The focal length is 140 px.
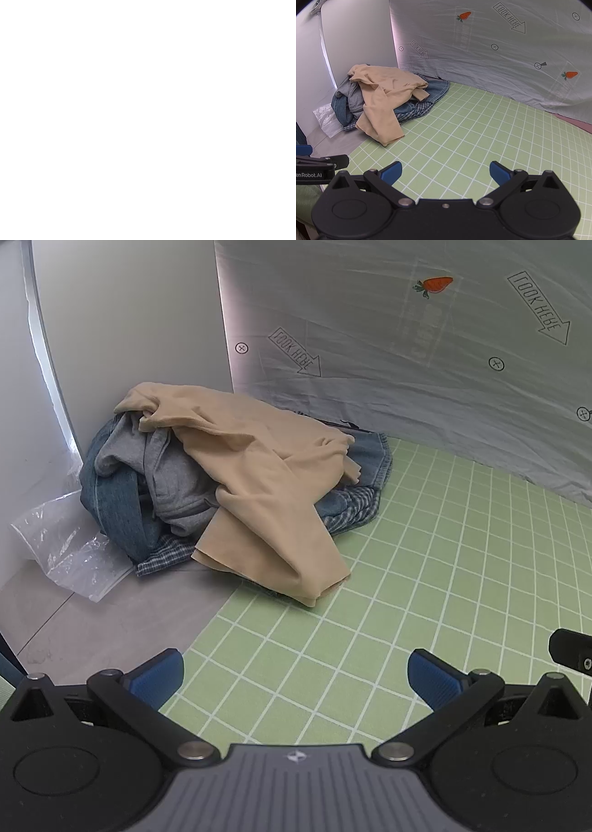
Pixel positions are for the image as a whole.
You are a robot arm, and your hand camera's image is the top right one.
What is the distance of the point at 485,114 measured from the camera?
0.46 metres

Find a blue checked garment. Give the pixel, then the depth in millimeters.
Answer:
(416, 110), 442 millimeters

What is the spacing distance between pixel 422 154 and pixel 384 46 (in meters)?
0.64

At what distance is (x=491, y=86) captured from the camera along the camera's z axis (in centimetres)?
57.0

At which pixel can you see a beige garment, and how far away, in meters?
[383, 96], 0.383 meters

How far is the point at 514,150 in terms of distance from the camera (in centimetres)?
33.6

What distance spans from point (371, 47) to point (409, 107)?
0.46 metres

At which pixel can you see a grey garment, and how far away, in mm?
(353, 99), 399 mm

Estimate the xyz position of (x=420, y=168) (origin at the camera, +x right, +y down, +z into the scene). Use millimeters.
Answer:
(-62, 96, 308)

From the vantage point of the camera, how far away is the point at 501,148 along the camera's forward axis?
0.34 m

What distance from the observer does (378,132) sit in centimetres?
33.4

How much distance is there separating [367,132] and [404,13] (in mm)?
637

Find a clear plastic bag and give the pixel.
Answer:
(325,117)

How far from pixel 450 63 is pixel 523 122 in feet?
1.44

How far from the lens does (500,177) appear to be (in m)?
0.10

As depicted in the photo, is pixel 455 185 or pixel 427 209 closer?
pixel 427 209

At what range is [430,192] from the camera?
0.26 metres

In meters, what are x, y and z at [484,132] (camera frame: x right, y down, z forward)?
(0.109, 0.016, 0.391)

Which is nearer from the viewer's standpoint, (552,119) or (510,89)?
(552,119)

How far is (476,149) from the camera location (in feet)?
1.14

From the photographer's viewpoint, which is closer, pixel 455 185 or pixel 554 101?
pixel 455 185

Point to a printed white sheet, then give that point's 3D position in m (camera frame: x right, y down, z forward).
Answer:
(490, 55), at (0.181, -0.301, 0.500)
